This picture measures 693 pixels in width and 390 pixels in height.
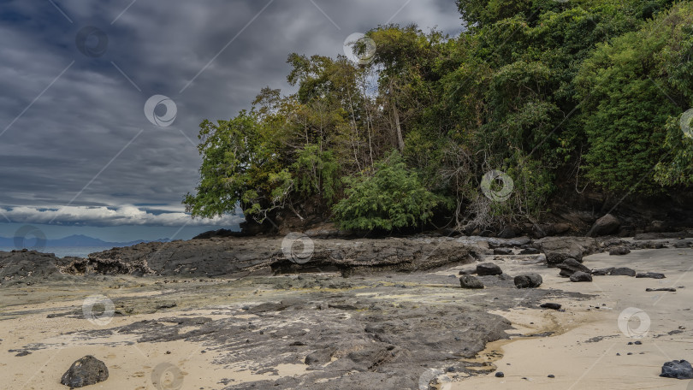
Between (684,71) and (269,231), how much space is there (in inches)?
956

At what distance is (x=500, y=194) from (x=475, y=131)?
3.87 meters

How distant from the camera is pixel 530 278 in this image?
7320 millimetres

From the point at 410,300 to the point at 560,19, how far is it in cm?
1821

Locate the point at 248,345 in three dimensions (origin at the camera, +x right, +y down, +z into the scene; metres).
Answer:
(-0.98, 1.50, 4.01)

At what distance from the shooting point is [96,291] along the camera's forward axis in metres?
10.2

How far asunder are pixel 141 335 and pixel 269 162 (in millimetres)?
24359

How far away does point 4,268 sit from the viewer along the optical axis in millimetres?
13750

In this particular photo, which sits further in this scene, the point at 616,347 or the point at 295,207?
the point at 295,207

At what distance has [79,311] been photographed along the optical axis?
6.43m

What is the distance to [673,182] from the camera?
1231 centimetres

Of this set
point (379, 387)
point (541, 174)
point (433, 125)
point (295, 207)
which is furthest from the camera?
point (295, 207)

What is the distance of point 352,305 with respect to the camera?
5.93 m

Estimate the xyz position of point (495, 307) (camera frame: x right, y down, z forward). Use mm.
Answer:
(2045, 1541, 5512)

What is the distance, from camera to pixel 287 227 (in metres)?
27.7

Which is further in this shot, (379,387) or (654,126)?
(654,126)

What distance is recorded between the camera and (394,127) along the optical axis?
26.8 meters

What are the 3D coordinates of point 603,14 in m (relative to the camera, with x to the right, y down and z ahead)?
(11.43, -8.01, 17.89)

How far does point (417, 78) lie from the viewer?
25609 mm

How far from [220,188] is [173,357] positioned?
24.4 metres

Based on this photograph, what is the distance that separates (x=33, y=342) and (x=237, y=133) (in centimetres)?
2400

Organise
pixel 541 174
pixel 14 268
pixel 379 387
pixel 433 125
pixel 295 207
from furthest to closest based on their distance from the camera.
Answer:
pixel 295 207 > pixel 433 125 > pixel 541 174 > pixel 14 268 > pixel 379 387

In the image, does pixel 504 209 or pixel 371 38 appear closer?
pixel 504 209
